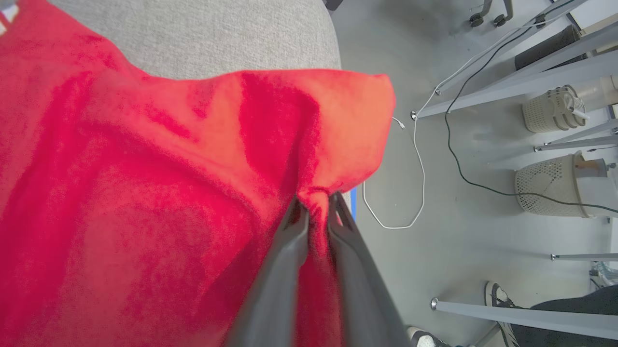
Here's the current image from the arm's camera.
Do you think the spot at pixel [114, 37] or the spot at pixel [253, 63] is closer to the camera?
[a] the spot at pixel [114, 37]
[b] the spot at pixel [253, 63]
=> [a]
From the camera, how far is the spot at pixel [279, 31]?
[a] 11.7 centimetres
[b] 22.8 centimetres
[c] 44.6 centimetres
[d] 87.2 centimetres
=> [b]
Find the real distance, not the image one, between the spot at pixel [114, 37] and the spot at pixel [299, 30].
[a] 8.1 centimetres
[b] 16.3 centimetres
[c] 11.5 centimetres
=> [b]
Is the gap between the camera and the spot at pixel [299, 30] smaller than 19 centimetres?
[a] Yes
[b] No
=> [b]
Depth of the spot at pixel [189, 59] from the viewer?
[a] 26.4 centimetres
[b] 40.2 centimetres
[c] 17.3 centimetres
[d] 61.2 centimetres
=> [c]
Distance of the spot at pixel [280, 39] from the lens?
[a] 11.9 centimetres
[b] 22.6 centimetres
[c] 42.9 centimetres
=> [b]
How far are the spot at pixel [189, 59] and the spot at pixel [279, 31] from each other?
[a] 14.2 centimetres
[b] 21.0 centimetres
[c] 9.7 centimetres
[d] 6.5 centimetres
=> [c]
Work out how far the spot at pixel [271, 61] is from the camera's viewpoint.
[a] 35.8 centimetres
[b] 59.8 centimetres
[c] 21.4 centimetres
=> [c]
